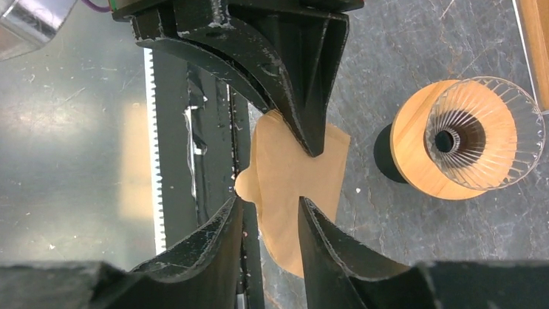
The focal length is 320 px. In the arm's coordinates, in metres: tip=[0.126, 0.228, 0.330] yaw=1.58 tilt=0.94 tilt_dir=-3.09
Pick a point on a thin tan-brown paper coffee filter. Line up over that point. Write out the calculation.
Thin tan-brown paper coffee filter: pixel (284, 176)
Spot straight below the gripper: (272, 202)
Error right in the picture: about 0.007 m
Error up in the picture: about 0.014 m
Picture right, in the arm's axes = (cos(yaw), sin(yaw)) = (cos(1.58), sin(1.58)) = (-0.009, 1.000)
Picture up, in the arm's axes = (-sin(yaw), cos(yaw)) = (-1.000, -0.009)
Move = error right * picture right + error up * picture up = 0.007 * (-0.009, 1.000) + 0.014 * (-1.000, -0.009) = (-0.014, 0.007) m
Target = tip + move = (0.126, 0.228) + (-0.014, 0.007) = (0.112, 0.235) m
Length of the move = sqrt((-0.014)^2 + 0.007^2) = 0.016 m
Lined up before the move (within 0.02 m)? 0.016 < 0.02, so yes
